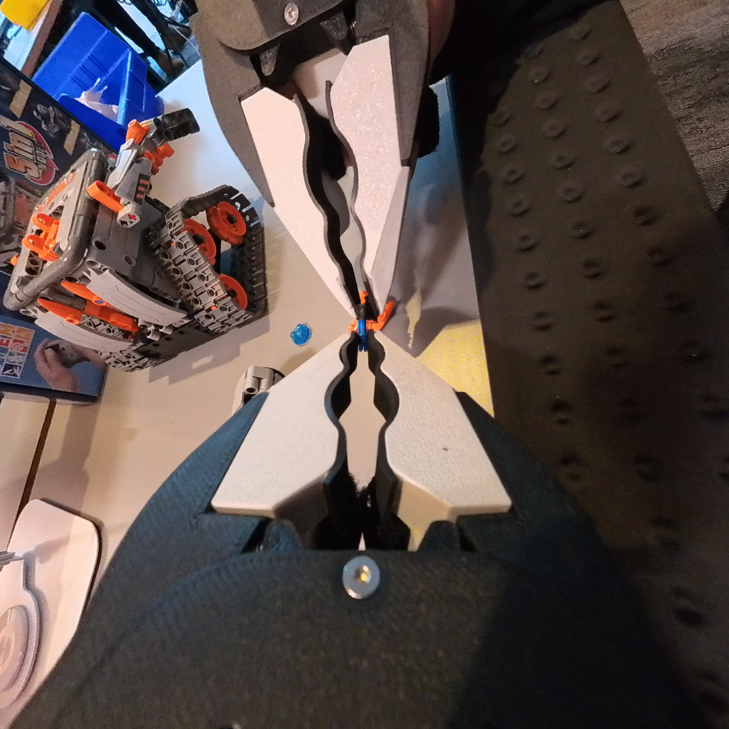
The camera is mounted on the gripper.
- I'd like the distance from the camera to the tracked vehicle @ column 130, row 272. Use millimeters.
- Looks like 197 millimeters.
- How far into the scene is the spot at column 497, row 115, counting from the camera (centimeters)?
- Roughly 18.3 centimeters.
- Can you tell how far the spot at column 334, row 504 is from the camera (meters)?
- I'd say 0.074 meters.
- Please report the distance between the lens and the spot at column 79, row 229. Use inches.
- 7.0 inches.
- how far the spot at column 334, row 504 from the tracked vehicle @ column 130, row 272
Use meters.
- About 0.210 meters.
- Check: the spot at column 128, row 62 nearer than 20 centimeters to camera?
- No.
